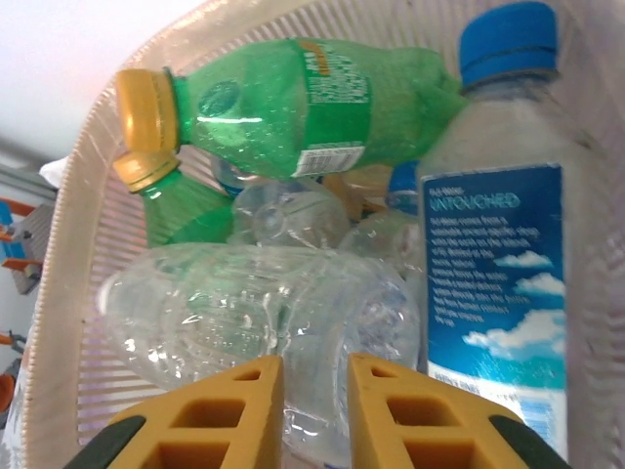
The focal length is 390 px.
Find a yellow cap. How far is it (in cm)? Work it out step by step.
Position in the image: (146, 103)
Endpoints: (144, 70), (150, 150)
Apparent span = sqrt((150 - 144)^2 + (150 - 70)^2) = 80 px
True span: about 2.8 cm
Distance = focal length * true span / apparent span = 390 * 2.8 / 80 = 13.7 cm
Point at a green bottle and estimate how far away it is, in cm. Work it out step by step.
Position in the image: (283, 107)
Endpoints: (284, 39), (299, 175)
Apparent span = sqrt((299 - 284)^2 + (175 - 39)^2) = 137 px
True span: about 5.3 cm
Distance = focal length * true span / apparent span = 390 * 5.3 / 137 = 15.1 cm
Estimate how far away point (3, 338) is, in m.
0.724
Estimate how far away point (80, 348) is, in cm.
16.9
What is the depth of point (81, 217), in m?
0.189
